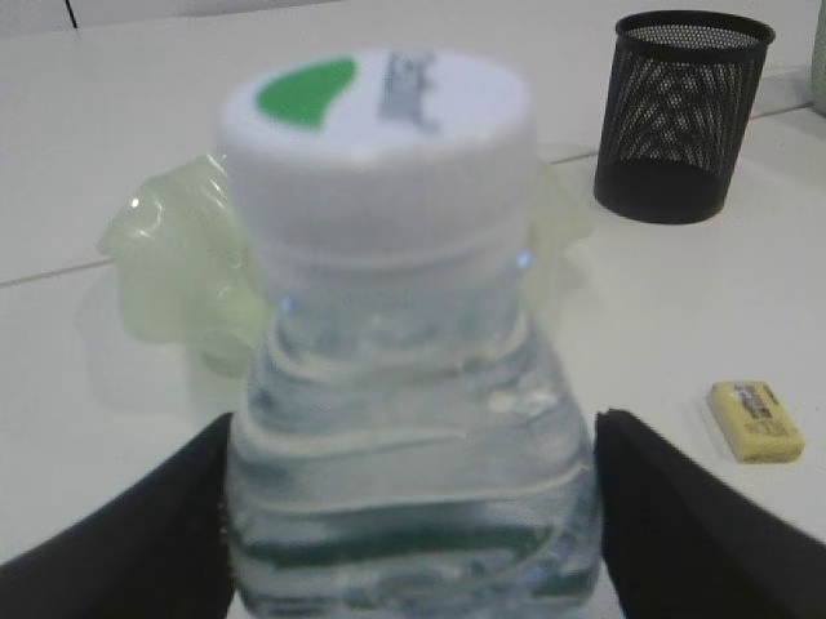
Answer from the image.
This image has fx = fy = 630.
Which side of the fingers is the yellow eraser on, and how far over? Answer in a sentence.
I'd say 12.5cm to the right.
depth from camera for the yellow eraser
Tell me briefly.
Estimated at 24.0cm.
